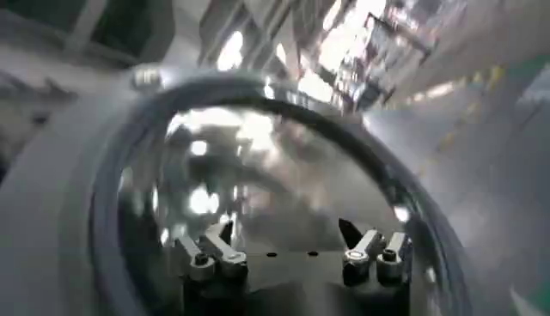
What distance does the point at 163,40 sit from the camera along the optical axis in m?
4.582

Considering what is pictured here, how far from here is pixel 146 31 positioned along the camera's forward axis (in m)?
4.543

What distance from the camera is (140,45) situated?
461.4 cm

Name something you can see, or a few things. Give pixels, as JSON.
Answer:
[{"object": "glass bowl", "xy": [275, 173]}]

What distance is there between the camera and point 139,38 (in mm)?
4575

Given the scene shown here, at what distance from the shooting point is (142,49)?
4628 millimetres
